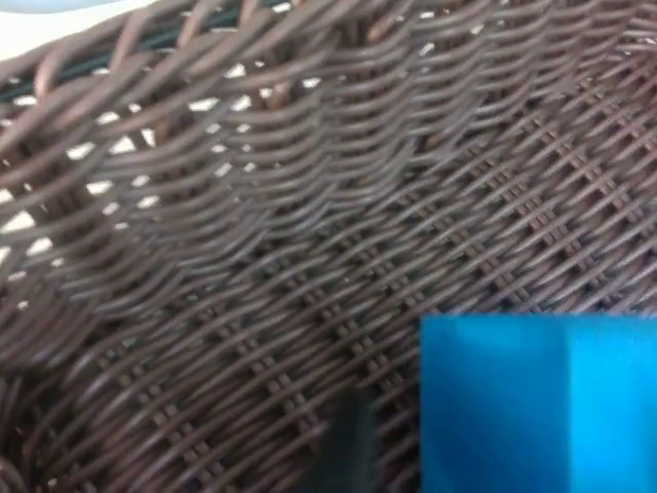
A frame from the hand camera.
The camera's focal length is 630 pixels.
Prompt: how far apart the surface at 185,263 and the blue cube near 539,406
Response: I get 82 millimetres.

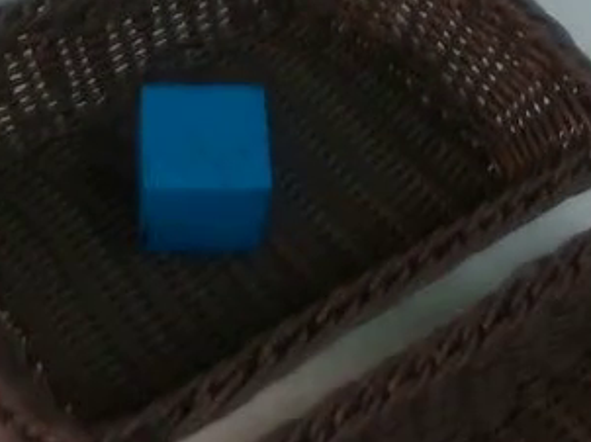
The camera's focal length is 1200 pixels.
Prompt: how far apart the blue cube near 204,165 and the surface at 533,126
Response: I get 154 millimetres.

